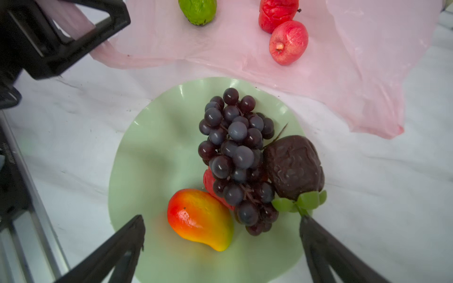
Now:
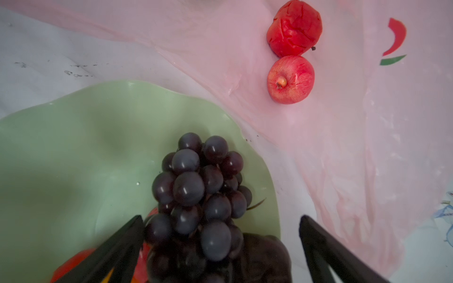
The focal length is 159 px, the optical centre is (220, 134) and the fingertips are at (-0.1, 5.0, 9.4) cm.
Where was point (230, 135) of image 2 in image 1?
[245, 90]
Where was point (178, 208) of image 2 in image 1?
[211, 130]
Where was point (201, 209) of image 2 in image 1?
[226, 129]
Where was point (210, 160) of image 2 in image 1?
[228, 102]
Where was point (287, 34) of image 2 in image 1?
[270, 13]
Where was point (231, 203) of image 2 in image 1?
[248, 119]
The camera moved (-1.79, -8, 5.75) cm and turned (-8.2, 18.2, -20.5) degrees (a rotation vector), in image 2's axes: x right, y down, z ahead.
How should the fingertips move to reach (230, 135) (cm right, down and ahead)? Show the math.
Match in image 1: (245, 90)
Lens distortion: small
Without the rotation = (245, 90) rotated by (8.2, -18.2, 20.5) degrees = (214, 69)
Shift in y = 69 - 135 = -66 px
Pixels from centre = 69 - 134 = -65 px
Depth = (focal length * move down - pixels from centre * move ahead) / shift = (159 * (-8) - (-65) * 5.75) / (-66) = (-1272 - (-373.75)) / (-66) = -898.25 / (-66) = 13.6 cm
Right of the camera = (x - centre x) * depth / focal length = (230 - 220) * 13.6 / 159 = 0.9 cm
Down from the camera = (y - centre y) * depth / focal length = (135 - 134) * 13.6 / 159 = 0.1 cm
Offset = (right, down, depth) - fingertips = (0.9, 0.1, 13.6) - (-0.1, 5.0, 9.4) = (1.0, -4.9, 4.2) cm
Would the fingertips close on that exact spot? no
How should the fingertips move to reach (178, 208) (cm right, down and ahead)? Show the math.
Match in image 1: (211, 130)
Lens distortion: small
Without the rotation = (211, 130) rotated by (8.2, -18.2, 20.5) degrees = (165, 93)
Shift in y = 93 - 208 = -115 px
Pixels from centre = 93 - 134 = -41 px
Depth = (focal length * move down - pixels from centre * move ahead) / shift = (159 * (-8) - (-41) * 5.75) / (-115) = (-1272 - (-235.75)) / (-115) = -1036.25 / (-115) = 9.0 cm
Right of the camera ≈ -2.4 cm
Down from the camera ≈ 3.9 cm
Offset = (right, down, depth) - fingertips = (-2.4, 3.9, 9.0) - (-0.1, 5.0, 9.4) = (-2.3, -1.1, -0.4) cm
Would the fingertips close on that exact spot? maybe
